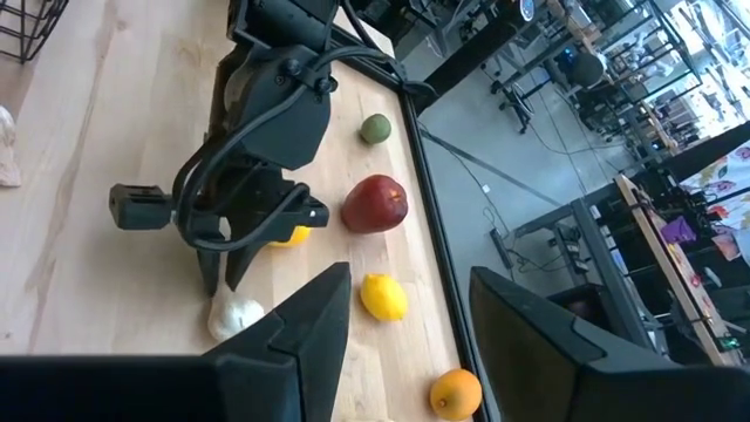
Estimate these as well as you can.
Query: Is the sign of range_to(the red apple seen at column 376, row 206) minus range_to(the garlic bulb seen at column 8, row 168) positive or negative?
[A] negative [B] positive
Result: [B] positive
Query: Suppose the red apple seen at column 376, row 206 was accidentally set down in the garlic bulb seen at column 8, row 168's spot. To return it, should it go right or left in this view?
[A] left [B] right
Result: [B] right
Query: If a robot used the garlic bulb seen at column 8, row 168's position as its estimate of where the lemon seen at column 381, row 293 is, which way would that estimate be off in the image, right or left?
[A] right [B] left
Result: [B] left
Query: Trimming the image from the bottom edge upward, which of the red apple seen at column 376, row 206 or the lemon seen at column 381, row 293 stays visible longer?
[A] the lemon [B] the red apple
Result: [B] the red apple
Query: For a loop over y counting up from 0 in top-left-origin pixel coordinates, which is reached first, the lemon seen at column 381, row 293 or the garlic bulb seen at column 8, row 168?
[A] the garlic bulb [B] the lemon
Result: [A] the garlic bulb
